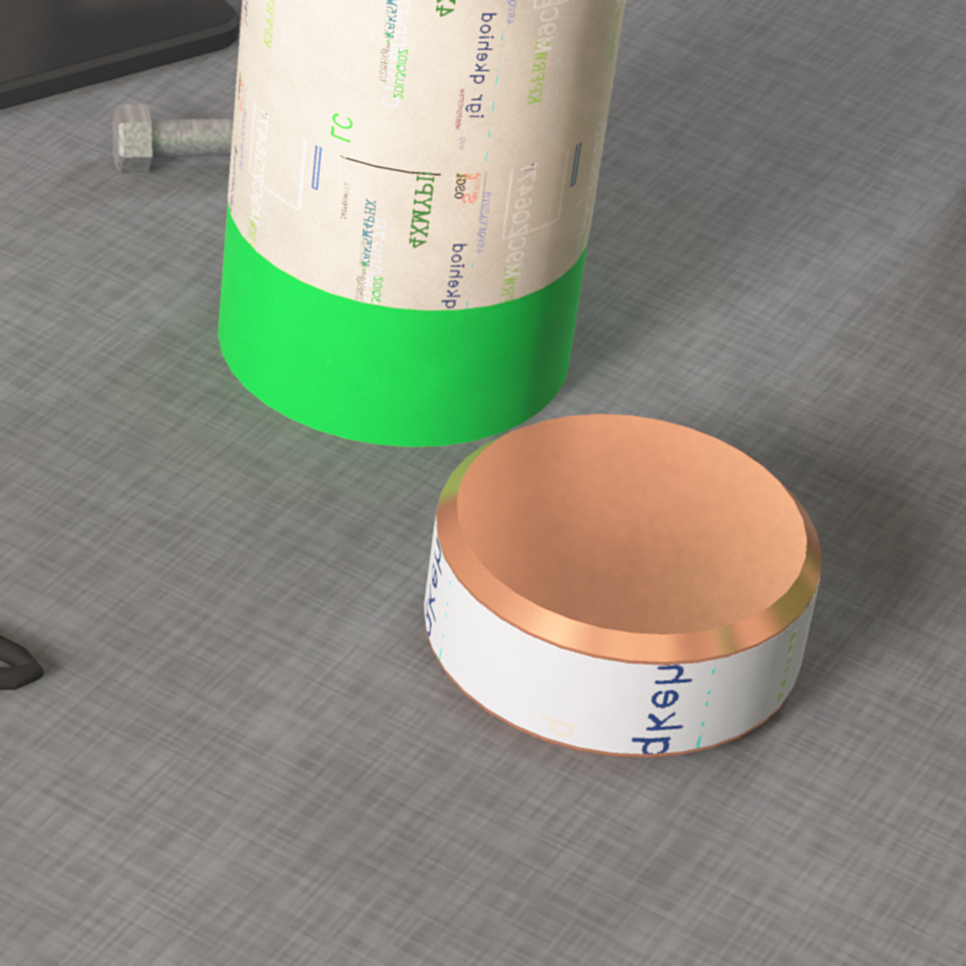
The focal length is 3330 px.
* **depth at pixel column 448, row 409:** 79 centimetres.
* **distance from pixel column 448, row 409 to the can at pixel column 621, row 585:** 10 centimetres.
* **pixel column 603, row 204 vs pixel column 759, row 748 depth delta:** 17 centimetres.
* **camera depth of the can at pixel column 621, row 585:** 71 centimetres.
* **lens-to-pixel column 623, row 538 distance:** 72 centimetres.
